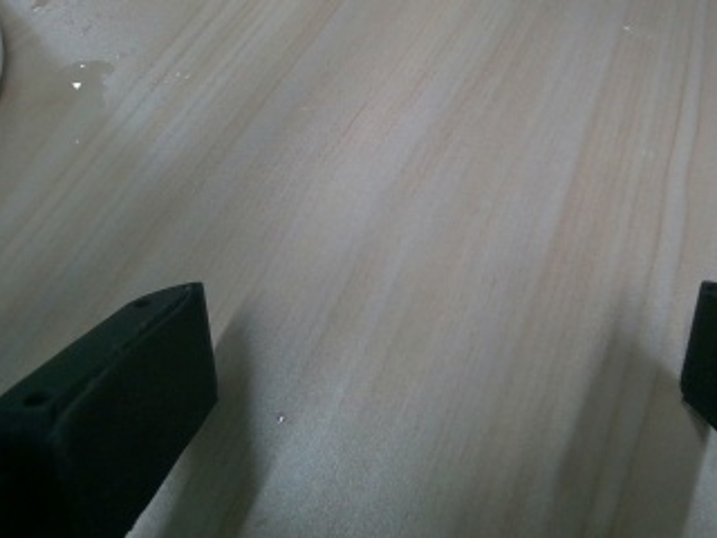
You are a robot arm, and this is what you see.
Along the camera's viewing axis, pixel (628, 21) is 142 mm out.
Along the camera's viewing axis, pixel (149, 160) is 127 mm out.
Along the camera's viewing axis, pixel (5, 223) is 121 mm out.
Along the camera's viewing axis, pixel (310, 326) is 104 mm out.
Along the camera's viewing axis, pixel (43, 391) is 58 mm out.
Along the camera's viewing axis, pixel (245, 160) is 126 mm out.
